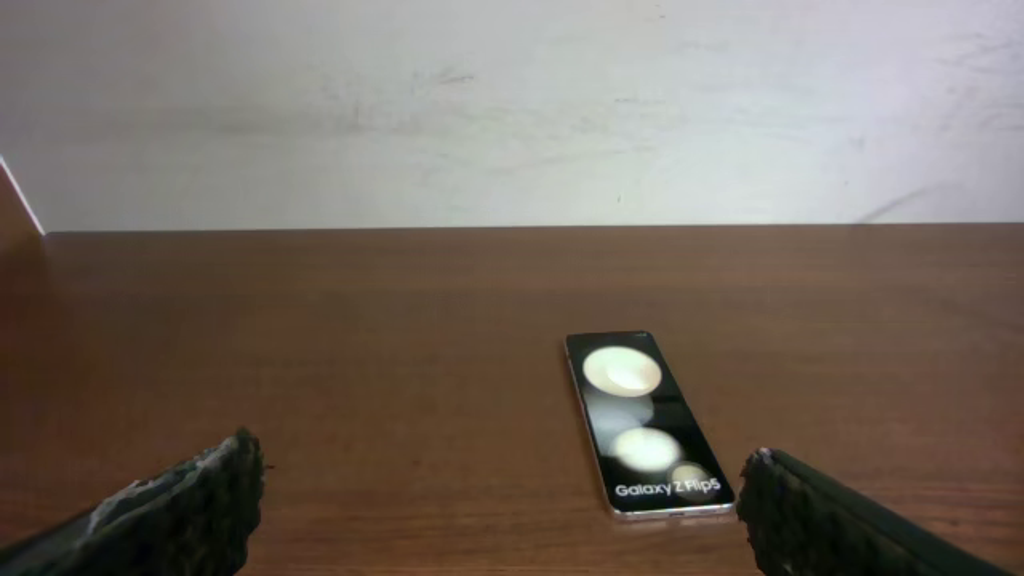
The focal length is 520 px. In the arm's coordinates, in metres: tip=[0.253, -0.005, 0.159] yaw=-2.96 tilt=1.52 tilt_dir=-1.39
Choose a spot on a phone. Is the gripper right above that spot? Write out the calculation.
Phone: at (663, 479)
Spot straight below the gripper: below the picture
Gap right in the picture ≈ 0.083 m
Gap up in the picture ≈ 0.139 m
Picture right, in the arm's axes = (cos(yaw), sin(yaw)) = (cos(-2.96), sin(-2.96)) = (-0.984, -0.181)
Picture up, in the arm's axes = (-sin(yaw), cos(yaw)) = (0.181, -0.984)
Move = gap right × picture right + gap up × picture up = 0.083 × (-0.984, -0.181) + 0.139 × (0.181, -0.984) = (-0.057, -0.152) m
Goal = tip + move = (0.253, -0.005) + (-0.057, -0.152) = (0.196, -0.157) m
Distance to move = √((-0.057)² + (-0.152)²) = 0.162 m
Lined up (within 0.02 m)? 0.162 ≥ 0.02, so no
